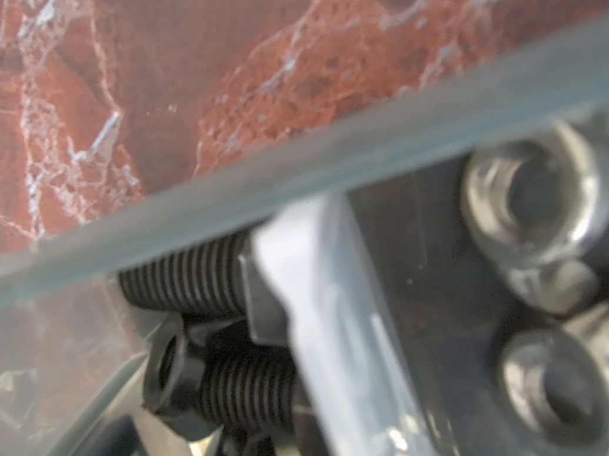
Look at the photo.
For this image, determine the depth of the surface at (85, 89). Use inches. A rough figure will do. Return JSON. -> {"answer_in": 3}
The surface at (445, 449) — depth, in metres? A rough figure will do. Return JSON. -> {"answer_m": 0.09}
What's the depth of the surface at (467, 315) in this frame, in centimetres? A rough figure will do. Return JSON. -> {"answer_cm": 8}
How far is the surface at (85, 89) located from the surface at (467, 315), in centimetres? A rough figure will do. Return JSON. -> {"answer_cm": 9}
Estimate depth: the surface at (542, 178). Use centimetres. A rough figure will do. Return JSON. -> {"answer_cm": 8}
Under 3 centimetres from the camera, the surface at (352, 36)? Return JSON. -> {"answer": false}
